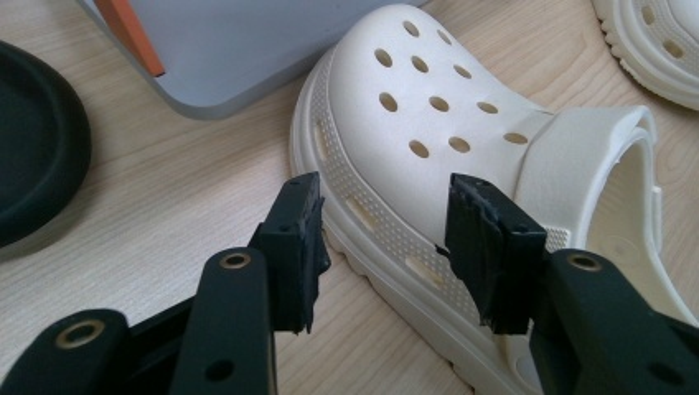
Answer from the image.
In this picture, how far from the camera is the spot at pixel 314,349?
1. 0.094 metres
2. 0.163 metres
2
How far does the camera sit from the spot at pixel 579,139?
1. 0.190 metres
2. 0.303 metres
3. 0.485 metres
4. 0.119 metres
4
Compute the depth of the spot at pixel 114,242 in camera coordinates.
1. 0.110 metres
2. 0.159 metres
2
What distance separates the spot at pixel 83,272 from the camera?
1. 0.151 metres
2. 0.107 metres
3. 0.214 metres
1
